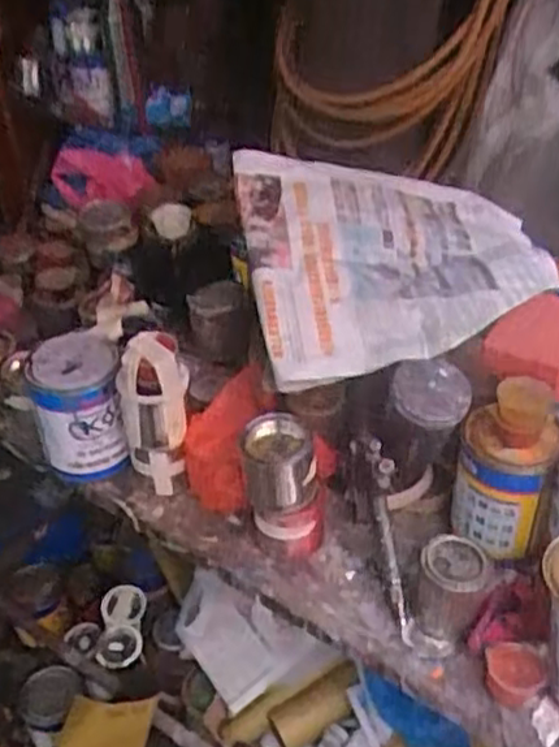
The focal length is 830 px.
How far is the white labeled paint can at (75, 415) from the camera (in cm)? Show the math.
Endpoints: (68, 332), (82, 480)
Real size ≈ 16.5 cm
Apparent size = √((82 - 68)² + (480 - 332)²) = 149 px
Distance = focal length × real size / apparent size = 830 × 16.5 / 149 = 91.9 cm
